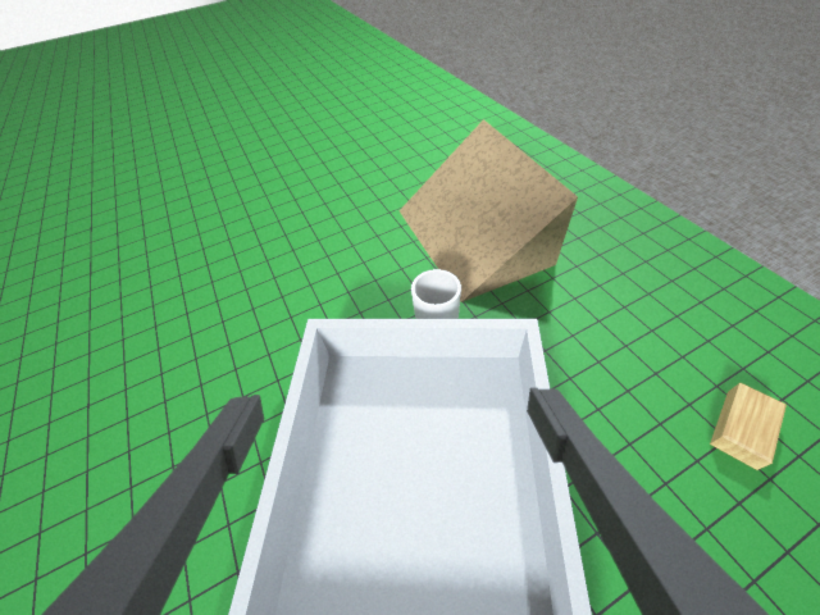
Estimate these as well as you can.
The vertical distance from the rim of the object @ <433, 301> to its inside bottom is 0.03 m.
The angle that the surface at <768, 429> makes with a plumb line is 90°.
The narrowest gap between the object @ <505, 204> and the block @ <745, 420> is 0.14 m.
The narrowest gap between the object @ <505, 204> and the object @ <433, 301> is 0.01 m.
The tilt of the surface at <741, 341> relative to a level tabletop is 0°.
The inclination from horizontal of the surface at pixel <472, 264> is 37°.
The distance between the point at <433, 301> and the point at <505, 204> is 0.10 m.
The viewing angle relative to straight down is 38°.
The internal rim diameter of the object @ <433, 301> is 0.03 m.
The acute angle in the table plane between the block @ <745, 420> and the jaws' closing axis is 49°.
